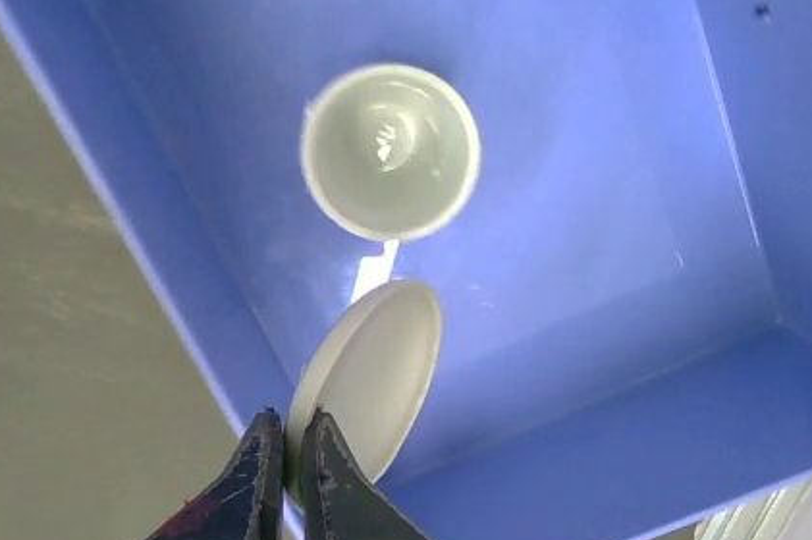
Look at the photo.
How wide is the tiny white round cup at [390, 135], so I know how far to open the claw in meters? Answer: 0.049 m
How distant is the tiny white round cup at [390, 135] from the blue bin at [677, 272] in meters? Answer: 0.107 m
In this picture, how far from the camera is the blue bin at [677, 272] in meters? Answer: 0.246 m
